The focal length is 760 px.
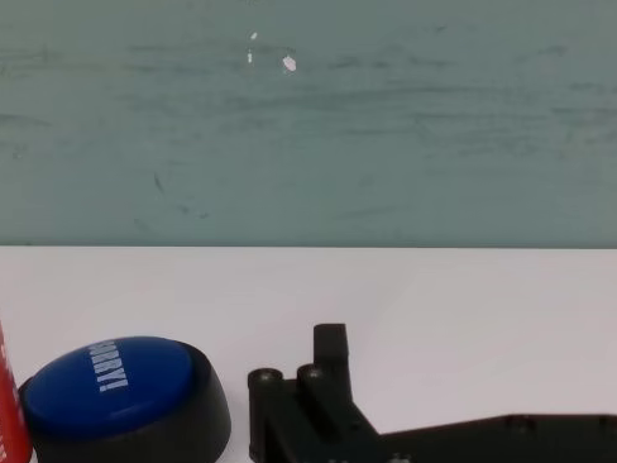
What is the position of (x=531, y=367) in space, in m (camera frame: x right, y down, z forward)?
(0.102, 0.062, 0.351)

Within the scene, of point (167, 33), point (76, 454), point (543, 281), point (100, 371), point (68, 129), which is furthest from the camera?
point (68, 129)

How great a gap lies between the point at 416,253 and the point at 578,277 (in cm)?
10.1

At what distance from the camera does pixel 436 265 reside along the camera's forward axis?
470 millimetres

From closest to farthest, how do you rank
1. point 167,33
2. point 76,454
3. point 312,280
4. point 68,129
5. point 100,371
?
point 76,454
point 100,371
point 312,280
point 167,33
point 68,129

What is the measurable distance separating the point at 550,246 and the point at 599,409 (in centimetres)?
18.1

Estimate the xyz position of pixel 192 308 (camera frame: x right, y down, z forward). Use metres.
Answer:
(-0.068, 0.045, 0.446)

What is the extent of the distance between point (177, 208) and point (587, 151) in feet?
0.899

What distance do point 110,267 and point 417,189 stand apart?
21.4cm

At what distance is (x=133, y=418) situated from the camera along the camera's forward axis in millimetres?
277

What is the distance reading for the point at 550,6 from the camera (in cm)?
43.3

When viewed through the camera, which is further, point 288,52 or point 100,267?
point 100,267

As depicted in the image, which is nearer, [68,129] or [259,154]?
[259,154]

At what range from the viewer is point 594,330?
0.377 meters

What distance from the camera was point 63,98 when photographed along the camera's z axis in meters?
0.537

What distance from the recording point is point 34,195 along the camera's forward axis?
1.877ft

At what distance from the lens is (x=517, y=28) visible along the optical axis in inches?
17.38

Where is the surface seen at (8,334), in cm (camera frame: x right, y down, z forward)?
(-17.0, 5.8, 43.7)

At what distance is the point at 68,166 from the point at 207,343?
221mm

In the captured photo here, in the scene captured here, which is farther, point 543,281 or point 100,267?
point 100,267

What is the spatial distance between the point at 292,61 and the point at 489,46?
0.121 metres

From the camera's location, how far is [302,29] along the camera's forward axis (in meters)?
0.475

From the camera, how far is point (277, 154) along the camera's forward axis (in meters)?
0.508
